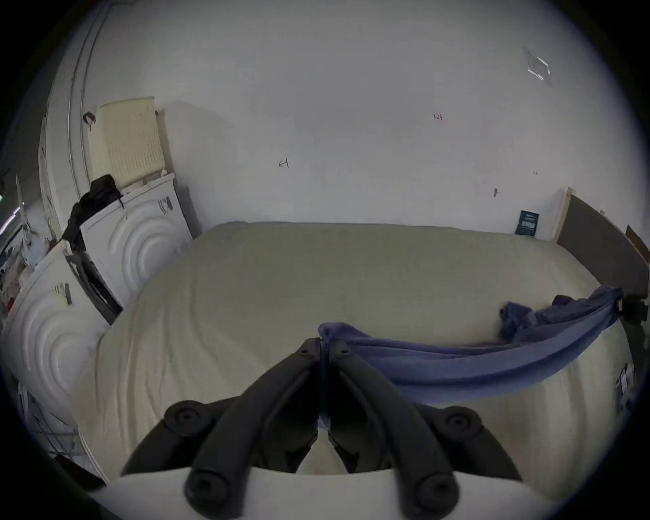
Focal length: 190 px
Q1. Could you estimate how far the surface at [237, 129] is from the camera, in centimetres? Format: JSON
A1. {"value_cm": 66.0}

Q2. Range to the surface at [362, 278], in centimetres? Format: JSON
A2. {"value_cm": 48.7}

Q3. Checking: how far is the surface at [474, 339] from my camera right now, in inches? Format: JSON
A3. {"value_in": 11.5}

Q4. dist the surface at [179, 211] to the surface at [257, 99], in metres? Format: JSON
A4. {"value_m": 0.668}

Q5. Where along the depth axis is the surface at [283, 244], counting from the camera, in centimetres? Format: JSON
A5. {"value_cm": 67.5}

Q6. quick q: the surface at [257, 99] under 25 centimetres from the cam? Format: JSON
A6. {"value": false}

